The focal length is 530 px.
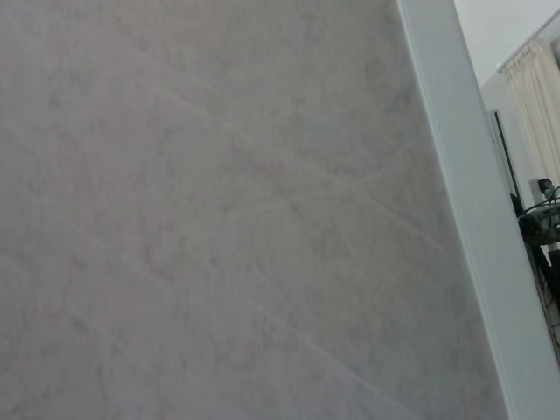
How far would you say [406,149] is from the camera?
21.74 inches

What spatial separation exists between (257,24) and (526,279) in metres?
0.388

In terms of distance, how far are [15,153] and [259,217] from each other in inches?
10.83

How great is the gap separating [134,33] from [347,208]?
310 millimetres

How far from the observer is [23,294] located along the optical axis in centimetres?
54.7

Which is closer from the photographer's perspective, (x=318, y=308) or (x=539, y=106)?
(x=318, y=308)

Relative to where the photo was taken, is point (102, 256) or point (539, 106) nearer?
point (102, 256)

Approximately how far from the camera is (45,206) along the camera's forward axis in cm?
56.3

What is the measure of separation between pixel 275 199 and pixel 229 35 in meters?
0.195

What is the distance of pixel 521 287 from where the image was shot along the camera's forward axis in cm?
51.6

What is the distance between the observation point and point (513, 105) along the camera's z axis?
10.812ft

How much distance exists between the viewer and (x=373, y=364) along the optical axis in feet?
1.685

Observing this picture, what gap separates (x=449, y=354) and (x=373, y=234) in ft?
0.443

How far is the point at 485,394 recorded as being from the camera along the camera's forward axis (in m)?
0.507

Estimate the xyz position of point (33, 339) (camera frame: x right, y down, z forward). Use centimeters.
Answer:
(-25.3, 12.8, 53.7)

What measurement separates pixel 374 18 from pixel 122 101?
29.1cm

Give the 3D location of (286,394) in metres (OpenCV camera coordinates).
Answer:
(0.001, 0.176, 0.511)

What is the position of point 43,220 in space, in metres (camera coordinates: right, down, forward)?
(-0.254, 0.010, 0.560)

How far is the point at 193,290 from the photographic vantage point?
1.751 ft

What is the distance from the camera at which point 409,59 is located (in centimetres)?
57.3

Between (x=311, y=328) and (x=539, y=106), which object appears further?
(x=539, y=106)
